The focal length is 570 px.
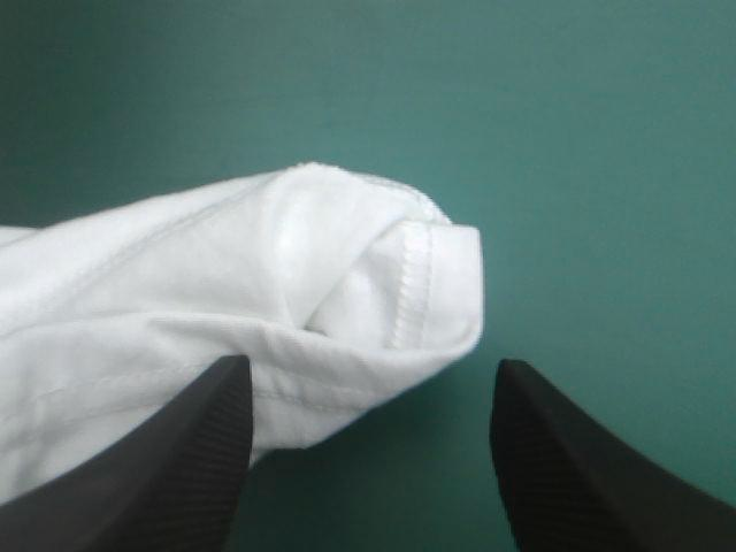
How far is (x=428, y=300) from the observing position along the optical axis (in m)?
0.129

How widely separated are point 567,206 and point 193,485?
119 millimetres

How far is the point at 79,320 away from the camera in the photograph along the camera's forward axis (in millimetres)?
131

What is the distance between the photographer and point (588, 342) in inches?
6.22

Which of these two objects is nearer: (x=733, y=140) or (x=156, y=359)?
(x=156, y=359)

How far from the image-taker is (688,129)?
0.163m

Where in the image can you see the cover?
[357,276]

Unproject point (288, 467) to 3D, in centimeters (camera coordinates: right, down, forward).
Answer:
(-2.1, 5.8, 15.0)

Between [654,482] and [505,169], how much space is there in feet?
0.319

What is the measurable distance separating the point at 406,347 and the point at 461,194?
50 mm

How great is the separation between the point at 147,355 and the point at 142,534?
0.067 m

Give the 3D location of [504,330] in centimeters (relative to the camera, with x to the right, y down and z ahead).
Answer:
(3.8, 2.2, 15.6)

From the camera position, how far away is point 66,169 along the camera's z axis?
0.146 m

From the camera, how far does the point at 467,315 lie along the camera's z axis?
13.1cm

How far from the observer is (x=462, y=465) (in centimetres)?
15.4

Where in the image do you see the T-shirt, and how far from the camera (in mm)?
(230, 276), 129 mm

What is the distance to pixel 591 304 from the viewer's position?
0.520ft
